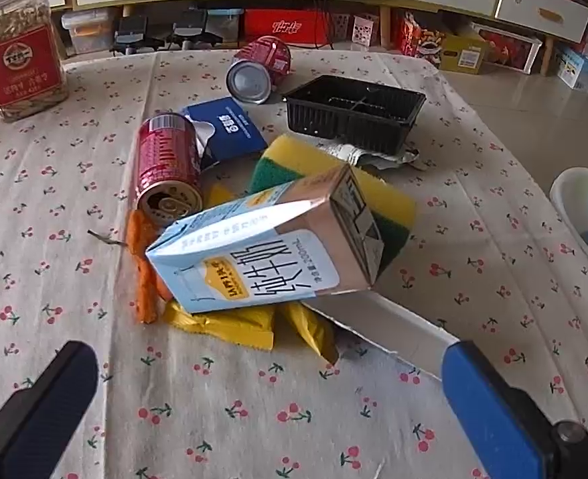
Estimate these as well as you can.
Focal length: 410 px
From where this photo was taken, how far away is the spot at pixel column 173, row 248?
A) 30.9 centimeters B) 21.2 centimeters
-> B
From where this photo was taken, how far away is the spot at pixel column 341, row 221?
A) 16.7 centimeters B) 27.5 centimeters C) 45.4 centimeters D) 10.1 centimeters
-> A
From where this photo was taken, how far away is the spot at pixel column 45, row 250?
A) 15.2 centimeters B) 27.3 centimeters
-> B
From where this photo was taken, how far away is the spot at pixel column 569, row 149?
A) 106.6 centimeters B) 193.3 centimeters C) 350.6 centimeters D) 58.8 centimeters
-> A
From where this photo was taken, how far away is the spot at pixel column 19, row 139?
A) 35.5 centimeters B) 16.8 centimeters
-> A
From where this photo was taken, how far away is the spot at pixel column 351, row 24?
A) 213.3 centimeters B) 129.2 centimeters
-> B
